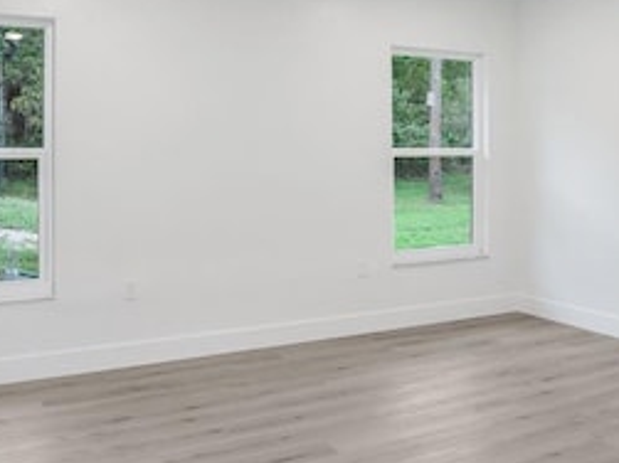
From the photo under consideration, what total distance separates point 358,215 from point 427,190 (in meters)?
0.71

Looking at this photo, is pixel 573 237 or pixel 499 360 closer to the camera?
pixel 499 360

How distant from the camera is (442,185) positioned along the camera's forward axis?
5900 millimetres

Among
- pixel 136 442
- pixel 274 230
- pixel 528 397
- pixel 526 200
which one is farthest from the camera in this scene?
pixel 526 200

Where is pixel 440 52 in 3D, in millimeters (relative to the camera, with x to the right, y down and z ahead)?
(1007, -1391, 5737)

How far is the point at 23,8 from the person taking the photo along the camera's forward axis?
13.7 feet

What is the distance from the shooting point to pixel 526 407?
13.2ft

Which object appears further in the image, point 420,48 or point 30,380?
point 420,48

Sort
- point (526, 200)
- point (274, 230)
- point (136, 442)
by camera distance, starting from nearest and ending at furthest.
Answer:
1. point (136, 442)
2. point (274, 230)
3. point (526, 200)

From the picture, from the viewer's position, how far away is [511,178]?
20.0 ft

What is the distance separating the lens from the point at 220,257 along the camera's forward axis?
492 cm

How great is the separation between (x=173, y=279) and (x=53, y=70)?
4.81ft

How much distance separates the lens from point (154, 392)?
166 inches

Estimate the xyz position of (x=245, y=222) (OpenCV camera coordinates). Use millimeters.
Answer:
(-424, -72, 4995)

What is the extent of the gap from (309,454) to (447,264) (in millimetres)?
2779

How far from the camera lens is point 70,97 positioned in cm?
434

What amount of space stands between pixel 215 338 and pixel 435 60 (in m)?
2.70

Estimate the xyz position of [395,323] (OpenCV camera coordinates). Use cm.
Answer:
(63, 66, 565)

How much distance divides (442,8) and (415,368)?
2721mm

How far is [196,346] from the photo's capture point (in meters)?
4.89

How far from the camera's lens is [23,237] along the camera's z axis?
4.40 m

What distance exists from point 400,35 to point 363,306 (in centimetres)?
200

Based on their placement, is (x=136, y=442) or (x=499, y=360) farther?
(x=499, y=360)
